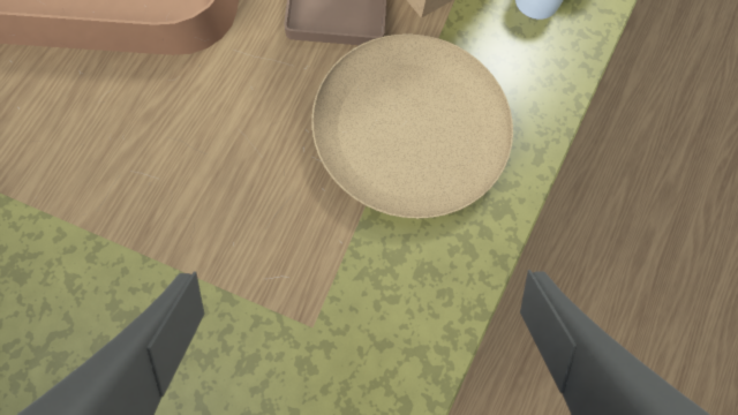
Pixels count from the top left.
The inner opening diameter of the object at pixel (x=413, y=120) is 14.7 centimetres.
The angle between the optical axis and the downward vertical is 16 degrees.
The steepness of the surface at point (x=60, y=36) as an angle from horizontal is 90 degrees.
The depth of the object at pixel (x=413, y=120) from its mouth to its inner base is 1.3 centimetres.
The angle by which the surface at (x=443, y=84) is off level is 0 degrees.
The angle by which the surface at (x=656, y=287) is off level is 0 degrees.
